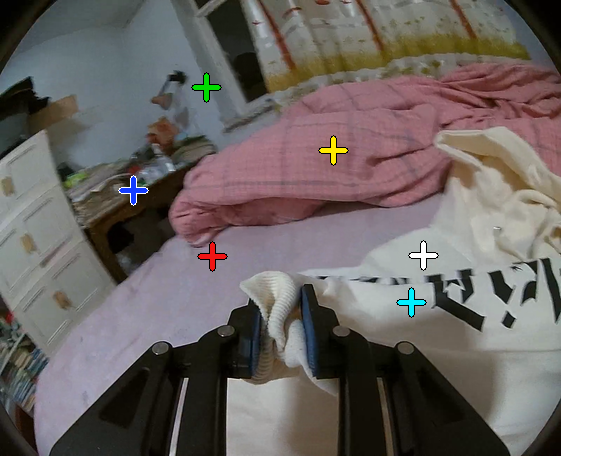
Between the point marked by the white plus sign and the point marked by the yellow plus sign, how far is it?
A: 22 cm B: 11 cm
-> A
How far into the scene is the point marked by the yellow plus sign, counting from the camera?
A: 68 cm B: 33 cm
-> B
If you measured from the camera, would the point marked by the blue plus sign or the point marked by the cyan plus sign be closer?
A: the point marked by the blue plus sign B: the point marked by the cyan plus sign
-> B
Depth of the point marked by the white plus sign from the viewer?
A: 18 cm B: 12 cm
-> A
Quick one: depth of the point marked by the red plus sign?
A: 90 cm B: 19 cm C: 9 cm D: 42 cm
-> D
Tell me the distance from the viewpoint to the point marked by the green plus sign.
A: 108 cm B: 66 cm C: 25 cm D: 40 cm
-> A
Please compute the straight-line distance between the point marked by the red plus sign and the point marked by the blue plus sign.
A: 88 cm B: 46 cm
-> A
